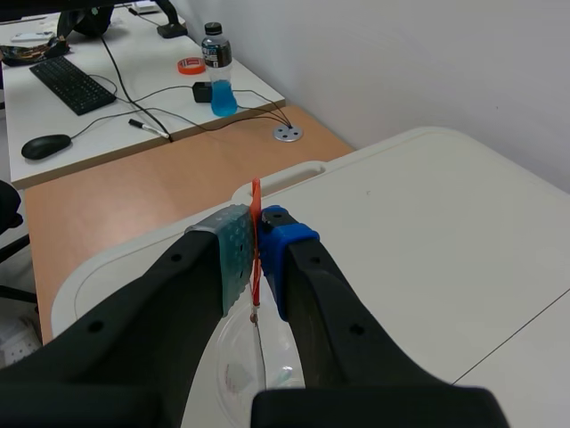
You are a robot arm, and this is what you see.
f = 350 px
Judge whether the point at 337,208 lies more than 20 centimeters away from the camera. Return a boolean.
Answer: True
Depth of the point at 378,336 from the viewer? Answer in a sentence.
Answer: The point at 378,336 is at a depth of 6.4 centimeters.
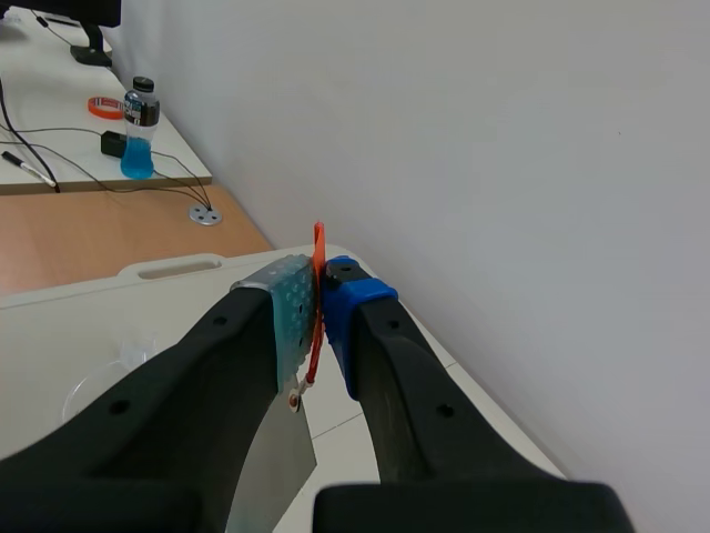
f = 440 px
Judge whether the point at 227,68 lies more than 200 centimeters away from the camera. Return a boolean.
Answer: False
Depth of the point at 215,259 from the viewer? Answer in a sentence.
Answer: The point at 215,259 is at a depth of 58.7 centimeters.
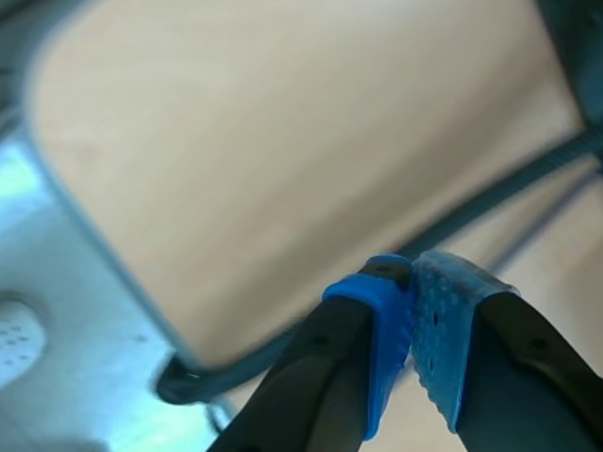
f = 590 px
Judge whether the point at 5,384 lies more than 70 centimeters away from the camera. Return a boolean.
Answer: True
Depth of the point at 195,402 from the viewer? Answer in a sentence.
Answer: The point at 195,402 is at a depth of 30.8 centimeters.
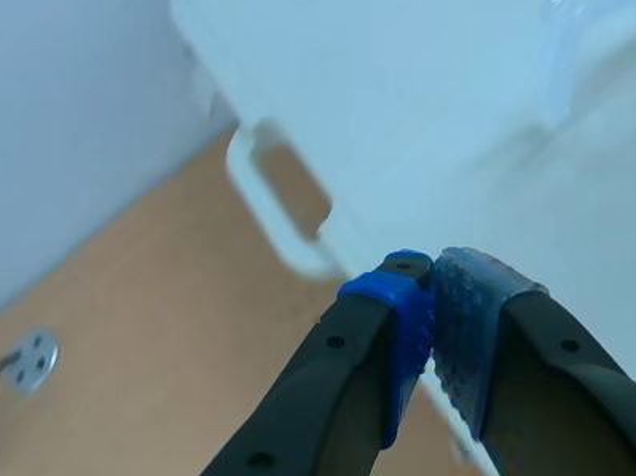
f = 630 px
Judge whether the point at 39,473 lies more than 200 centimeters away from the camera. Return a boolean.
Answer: False
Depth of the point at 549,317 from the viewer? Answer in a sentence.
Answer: The point at 549,317 is at a depth of 9.6 centimeters.
